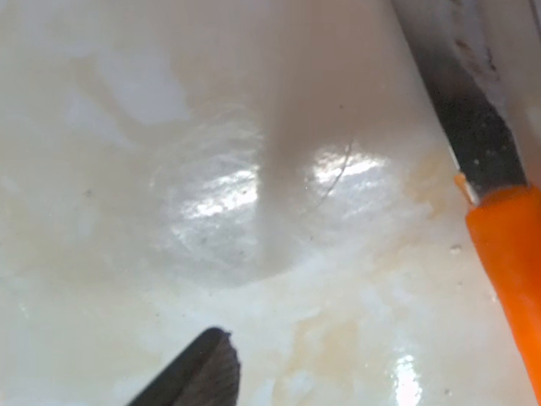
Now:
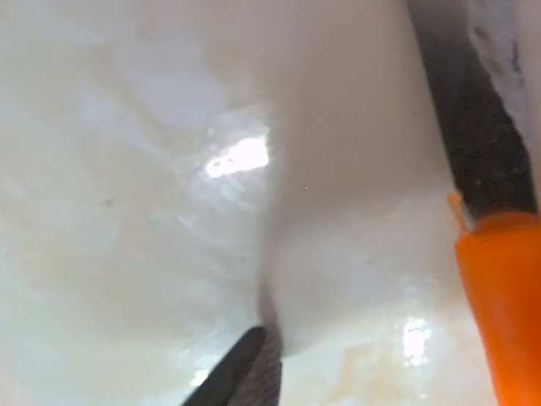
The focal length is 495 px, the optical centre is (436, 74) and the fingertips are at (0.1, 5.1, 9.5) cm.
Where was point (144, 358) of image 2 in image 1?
[117, 341]
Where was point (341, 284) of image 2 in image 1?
[296, 258]
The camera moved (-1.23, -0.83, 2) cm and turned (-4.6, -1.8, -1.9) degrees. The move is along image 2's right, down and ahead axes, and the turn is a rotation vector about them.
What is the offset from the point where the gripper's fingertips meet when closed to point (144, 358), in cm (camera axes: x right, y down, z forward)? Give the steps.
In image 1: (117, 341)
Lens distortion: small
With the camera's turn undone = (117, 341) rotated by (4.6, 1.8, 1.9) degrees = (142, 278)
Disparity in y = 278 − 358 = -80 px
Pixels from centre = 278 − 74 = 204 px
Depth = (focal length × move down − pixels from centre × move ahead) ÷ disparity = (495 × (-0.83) − 204 × 2) ÷ (-80) = (-410.85 − 408) ÷ (-80) = -818.85 ÷ (-80) = 10.2 cm
Right of the camera ≈ -6.0 cm
Down from the camera ≈ 5.5 cm
Offset = (right, down, depth) − fingertips = (-6.0, 5.5, 10.2) − (0.1, 5.1, 9.5) = (-6.1, 0.4, 0.7) cm
Between the fingers? no
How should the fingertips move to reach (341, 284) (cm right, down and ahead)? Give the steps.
In image 1: (296, 258)
Lens distortion: small
With the camera's turn undone = (296, 258) rotated by (4.6, 1.8, 1.9) degrees = (311, 208)
Disparity in y = 208 − 284 = -76 px
Pixels from centre = 208 − 74 = 134 px
Depth = (focal length × move down − pixels from centre × move ahead) ÷ disparity = (495 × (-0.83) − 134 × 2) ÷ (-76) = (-410.85 − 268) ÷ (-76) = -678.85 ÷ (-76) = 8.9 cm
Right of the camera ≈ -1.7 cm
Down from the camera ≈ 3.5 cm
Offset = (right, down, depth) − fingertips = (-1.7, 3.5, 8.9) − (0.1, 5.1, 9.5) = (-1.8, -1.6, -0.6) cm
Between the fingers? maybe
